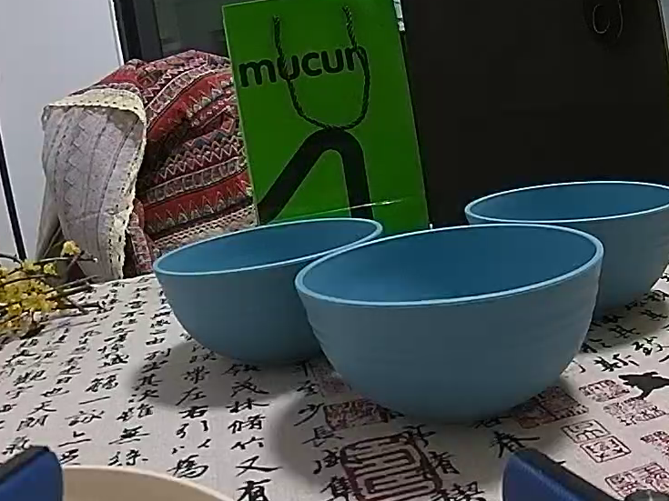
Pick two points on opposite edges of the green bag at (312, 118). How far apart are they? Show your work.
Actual size ≈ 17.4 cm
Opposite edges: (241, 129), (410, 103)
Apparent size = √((410 - 241)² + (129 - 103)²) = 171 px
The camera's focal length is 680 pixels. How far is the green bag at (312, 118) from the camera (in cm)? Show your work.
Depth = focal length · actual size / apparent size = 680 · 17.4 / 171 = 69.2 cm
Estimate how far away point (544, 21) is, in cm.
56.6
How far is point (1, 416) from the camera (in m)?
0.424
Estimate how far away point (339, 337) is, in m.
0.301
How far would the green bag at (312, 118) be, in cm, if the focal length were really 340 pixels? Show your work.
Depth = focal length · actual size / apparent size = 340 · 17.4 / 171 = 34.6 cm
